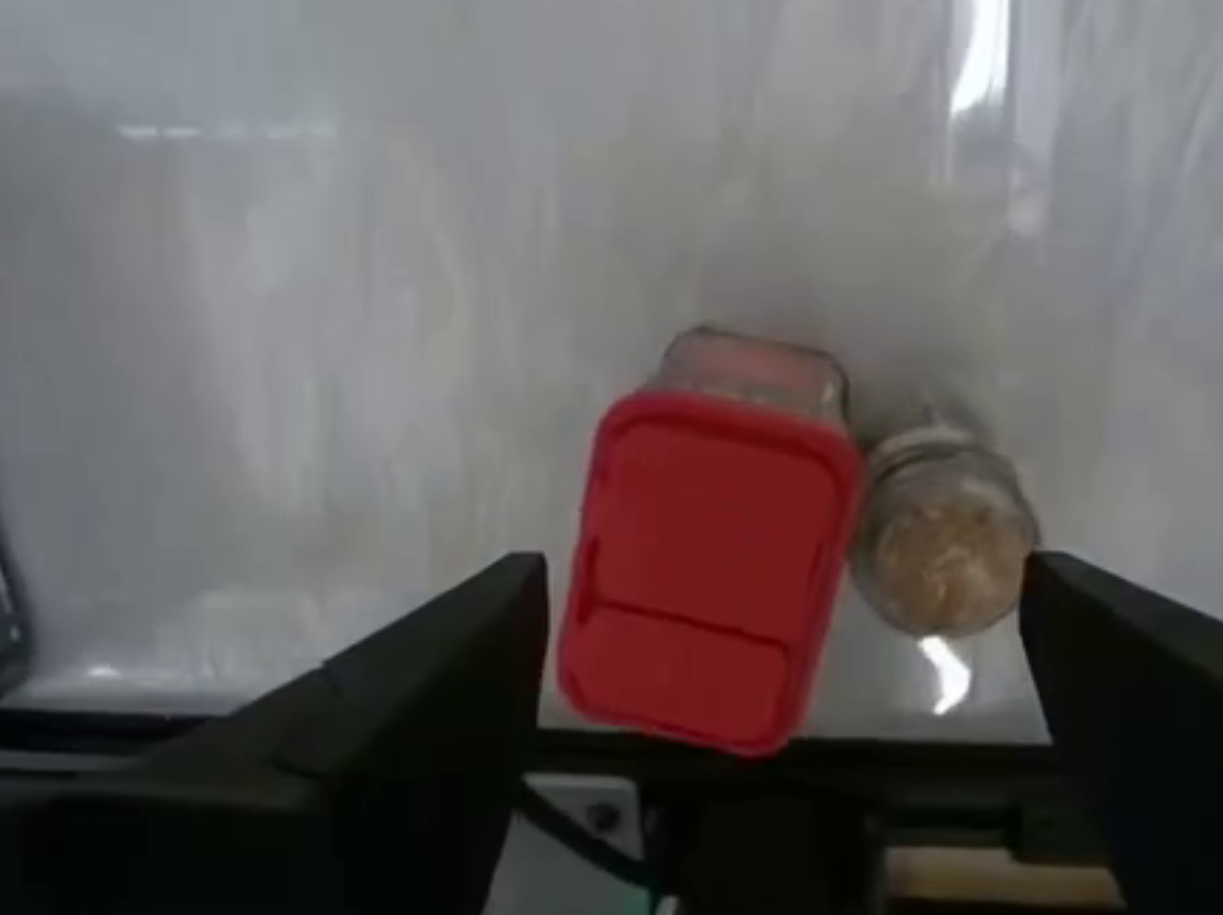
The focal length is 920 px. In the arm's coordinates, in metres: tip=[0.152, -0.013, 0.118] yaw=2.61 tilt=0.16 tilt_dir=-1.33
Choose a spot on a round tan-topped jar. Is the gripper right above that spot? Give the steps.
Round tan-topped jar: at (941, 526)
Spot straight below the gripper: (796, 503)
Gap right in the picture ~ 0.027 m
Gap up in the picture ~ -0.015 m
Picture right, in the arm's axes = (cos(yaw), sin(yaw)) = (cos(2.61), sin(2.61)) = (-0.862, 0.507)
Picture up, in the arm's axes = (-sin(yaw), cos(yaw)) = (-0.507, -0.862)
Move = gap right * picture right + gap up * picture up = 0.027 * (-0.862, 0.507) + (-0.015) * (-0.507, -0.862) = (-0.016, 0.027) m
Goal = tip + move = (0.152, -0.013) + (-0.016, 0.027) = (0.136, 0.014) m
Distance to move = sqrt((-0.016)**2 + 0.027**2) = 0.031 m
Lined up (within 0.02 m)? 0.031 >= 0.02, so no
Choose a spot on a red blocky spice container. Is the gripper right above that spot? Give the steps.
Red blocky spice container: at (704, 569)
Spot straight below the gripper: (796, 503)
Gap right in the picture ~ -0.014 m
Gap up in the picture ~ -0.010 m
Picture right, in the arm's axes = (cos(yaw), sin(yaw)) = (cos(2.61), sin(2.61)) = (-0.862, 0.507)
Picture up, in the arm's axes = (-sin(yaw), cos(yaw)) = (-0.507, -0.862)
Move = gap right * picture right + gap up * picture up = -0.014 * (-0.862, 0.507) + (-0.010) * (-0.507, -0.862) = (0.017, 0.002) m
Goal = tip + move = (0.152, -0.013) + (0.017, 0.002) = (0.169, -0.011) m
Distance to move = sqrt(0.017**2 + 0.002**2) = 0.017 m
Lined up (within 0.02 m)? 0.017 < 0.02, so yes
